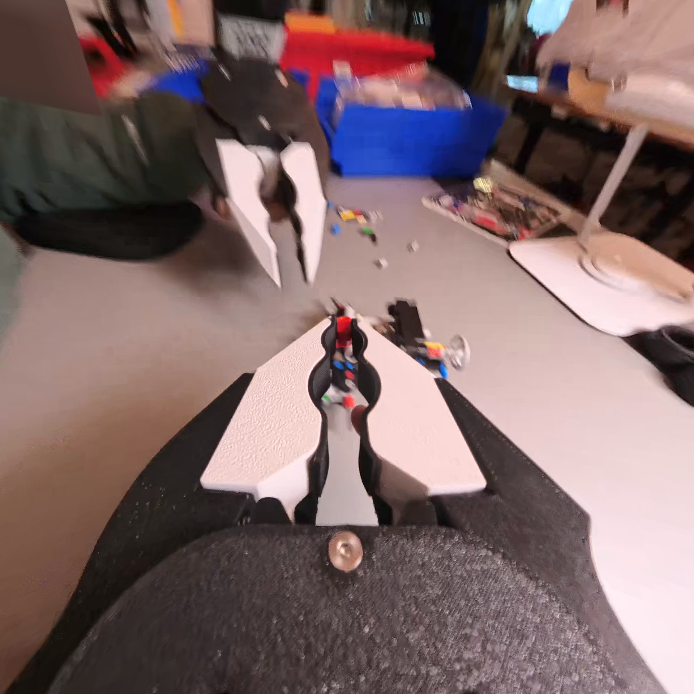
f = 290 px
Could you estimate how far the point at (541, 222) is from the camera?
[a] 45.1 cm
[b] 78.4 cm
[a] 45.1 cm
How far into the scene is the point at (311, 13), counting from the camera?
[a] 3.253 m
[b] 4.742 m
[a] 3.253 m
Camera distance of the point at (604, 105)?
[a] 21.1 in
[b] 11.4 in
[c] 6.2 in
[b] 11.4 in
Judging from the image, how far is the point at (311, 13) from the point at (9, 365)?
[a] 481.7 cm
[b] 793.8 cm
[a] 481.7 cm
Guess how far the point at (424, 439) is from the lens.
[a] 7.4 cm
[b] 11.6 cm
[a] 7.4 cm
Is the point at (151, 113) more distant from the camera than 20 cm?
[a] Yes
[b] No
[a] Yes
